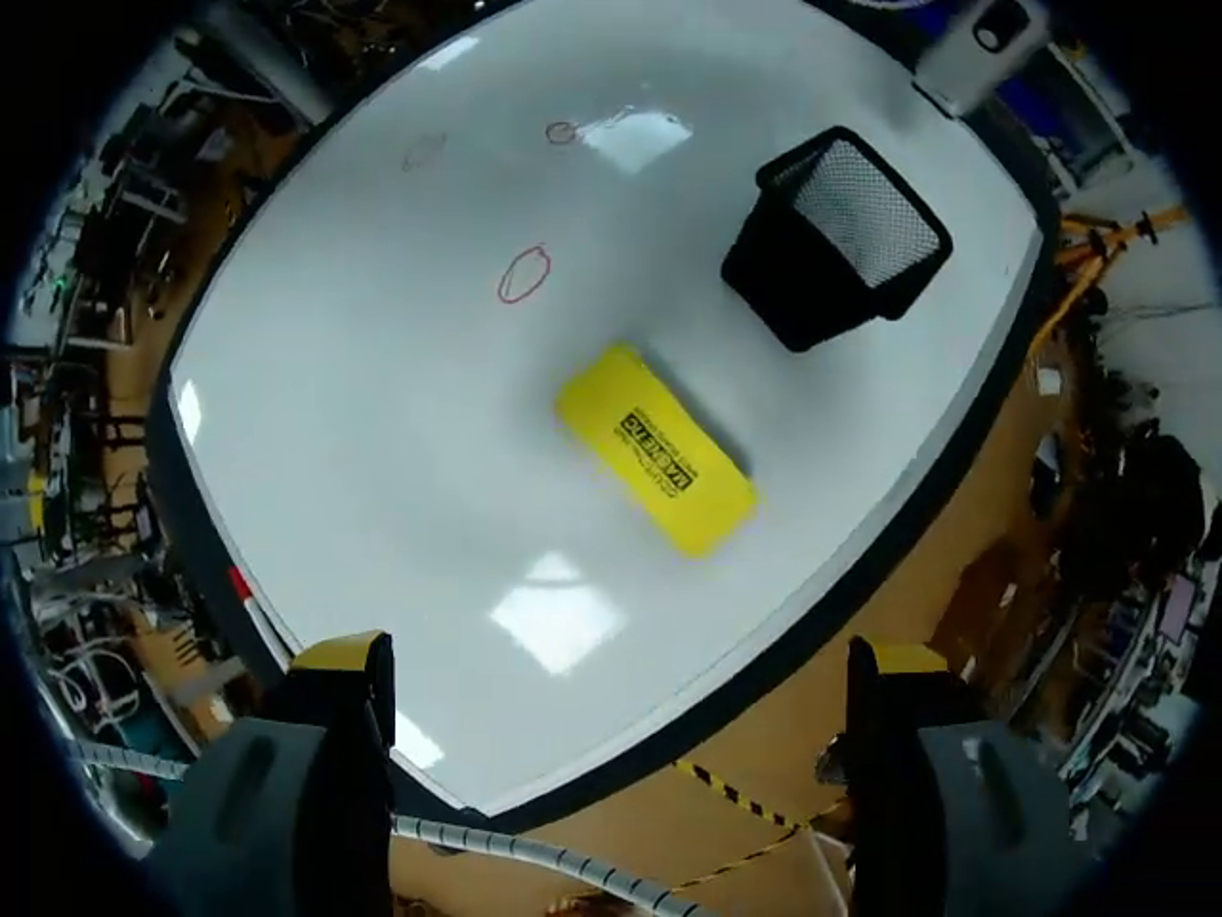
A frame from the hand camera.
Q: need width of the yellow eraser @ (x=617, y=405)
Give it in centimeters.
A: roughly 4.6 centimeters
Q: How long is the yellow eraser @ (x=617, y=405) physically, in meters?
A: roughly 0.109 meters
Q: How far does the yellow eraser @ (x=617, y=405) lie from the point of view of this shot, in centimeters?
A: roughly 19.9 centimeters
